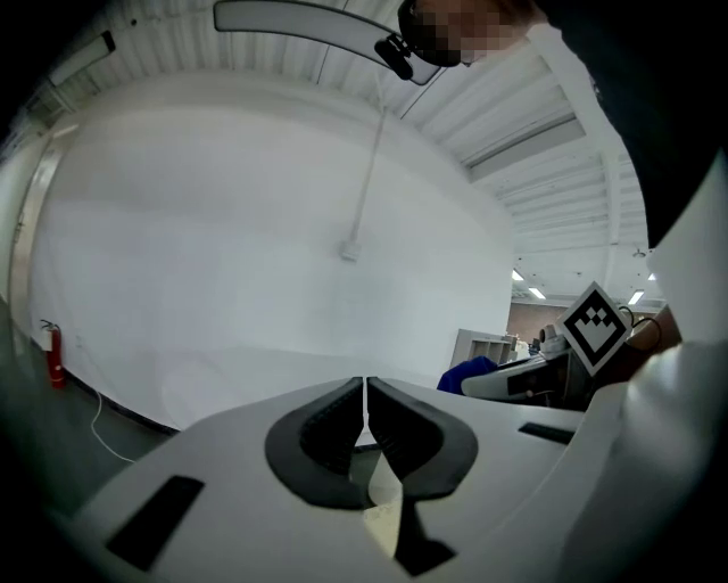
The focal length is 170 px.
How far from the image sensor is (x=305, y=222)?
0.804 m

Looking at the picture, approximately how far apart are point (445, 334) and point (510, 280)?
122.7 centimetres

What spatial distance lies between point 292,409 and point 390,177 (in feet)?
4.066

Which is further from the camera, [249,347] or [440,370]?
[440,370]

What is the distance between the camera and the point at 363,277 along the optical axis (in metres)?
0.933

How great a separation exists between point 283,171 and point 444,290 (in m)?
1.253

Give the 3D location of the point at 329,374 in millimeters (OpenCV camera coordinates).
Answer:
(-187, 437, 878)

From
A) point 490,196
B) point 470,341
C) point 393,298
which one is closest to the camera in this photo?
point 393,298

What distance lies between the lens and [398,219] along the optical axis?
100.8cm

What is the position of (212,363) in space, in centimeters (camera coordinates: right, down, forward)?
(-74.3, 34.3, 64.6)

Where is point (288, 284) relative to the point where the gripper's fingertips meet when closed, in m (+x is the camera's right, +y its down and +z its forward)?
(-0.371, -0.101, 0.678)

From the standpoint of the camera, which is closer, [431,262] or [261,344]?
[261,344]

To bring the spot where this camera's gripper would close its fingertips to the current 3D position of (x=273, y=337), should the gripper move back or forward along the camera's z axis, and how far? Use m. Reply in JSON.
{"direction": "forward", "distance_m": 0.657}

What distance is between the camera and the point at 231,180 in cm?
64.2

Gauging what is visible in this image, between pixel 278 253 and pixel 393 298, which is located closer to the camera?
pixel 278 253

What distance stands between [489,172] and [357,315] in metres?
1.666

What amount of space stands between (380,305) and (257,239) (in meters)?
0.731

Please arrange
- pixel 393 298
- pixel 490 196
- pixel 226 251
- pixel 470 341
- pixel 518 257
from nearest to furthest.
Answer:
pixel 226 251, pixel 393 298, pixel 470 341, pixel 490 196, pixel 518 257

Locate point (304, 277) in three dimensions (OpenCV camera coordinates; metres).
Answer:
(-0.292, -0.083, 0.817)

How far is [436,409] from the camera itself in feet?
0.218

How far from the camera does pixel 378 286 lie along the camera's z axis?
97.1 cm

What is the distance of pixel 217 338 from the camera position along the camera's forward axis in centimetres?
66.2

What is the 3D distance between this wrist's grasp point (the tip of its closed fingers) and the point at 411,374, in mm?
1148

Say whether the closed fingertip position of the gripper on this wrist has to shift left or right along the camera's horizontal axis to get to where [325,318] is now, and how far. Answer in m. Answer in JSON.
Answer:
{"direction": "left", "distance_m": 0.202}

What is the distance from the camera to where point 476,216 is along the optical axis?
4.371ft

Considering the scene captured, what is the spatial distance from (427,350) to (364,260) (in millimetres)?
757

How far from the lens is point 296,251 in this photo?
0.795 metres
